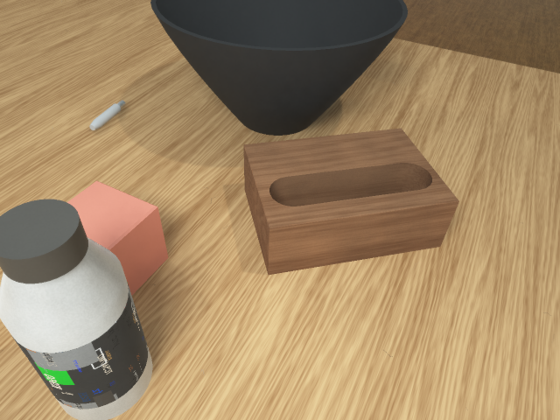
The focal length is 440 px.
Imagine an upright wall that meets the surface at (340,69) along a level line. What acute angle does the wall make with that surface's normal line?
about 61°
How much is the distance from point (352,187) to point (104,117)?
about 23.8 centimeters
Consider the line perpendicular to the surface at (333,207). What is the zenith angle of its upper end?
about 0°
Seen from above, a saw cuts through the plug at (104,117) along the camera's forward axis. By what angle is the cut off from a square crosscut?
about 71°
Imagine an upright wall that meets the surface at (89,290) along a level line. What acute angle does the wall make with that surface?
about 26°
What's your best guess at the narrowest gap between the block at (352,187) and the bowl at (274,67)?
about 3.4 centimeters
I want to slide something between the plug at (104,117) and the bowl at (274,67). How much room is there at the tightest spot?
about 8.7 centimeters
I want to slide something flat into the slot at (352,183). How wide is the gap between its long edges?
about 2.9 centimeters
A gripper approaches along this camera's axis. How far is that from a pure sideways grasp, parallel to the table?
about 43°
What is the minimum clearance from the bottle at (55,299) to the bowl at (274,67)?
about 15.8 centimeters
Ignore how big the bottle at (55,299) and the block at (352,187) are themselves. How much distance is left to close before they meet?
about 8.4 centimeters
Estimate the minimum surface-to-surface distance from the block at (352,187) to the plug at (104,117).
about 15.5 centimeters
